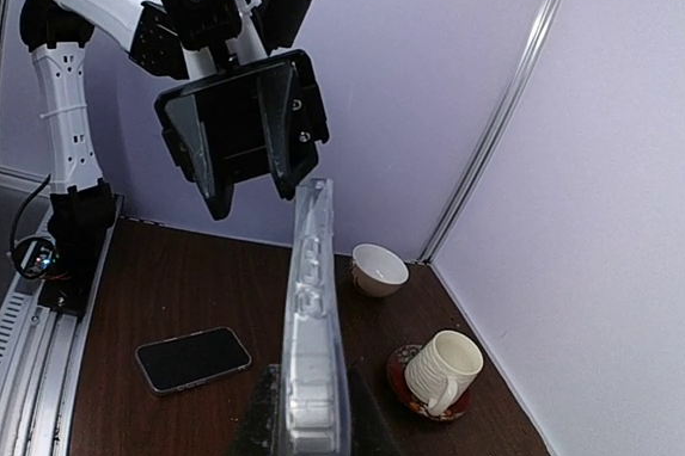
Which side should I shove the phone from, left or right, so it slides out of the frame across the closer side edge? right
Would the phone be in the half of this photo touching the neighbouring image if the neighbour went on the right? no
